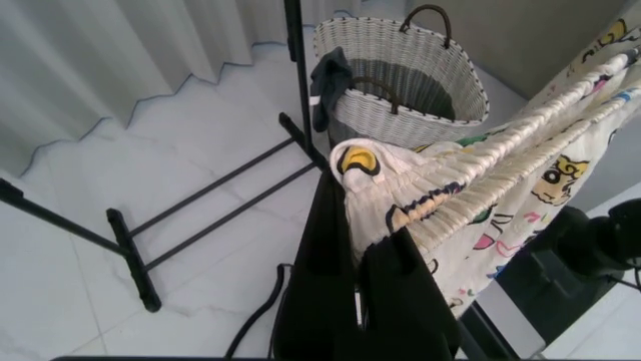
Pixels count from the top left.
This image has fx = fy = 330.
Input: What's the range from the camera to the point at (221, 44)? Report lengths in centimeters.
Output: 134.1
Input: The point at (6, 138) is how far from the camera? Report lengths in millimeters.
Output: 1133
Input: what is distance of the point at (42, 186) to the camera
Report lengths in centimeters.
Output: 118.5
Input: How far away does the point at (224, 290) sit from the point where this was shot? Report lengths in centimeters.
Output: 99.4
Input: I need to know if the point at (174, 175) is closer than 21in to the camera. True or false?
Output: false
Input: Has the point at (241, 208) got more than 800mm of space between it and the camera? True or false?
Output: true
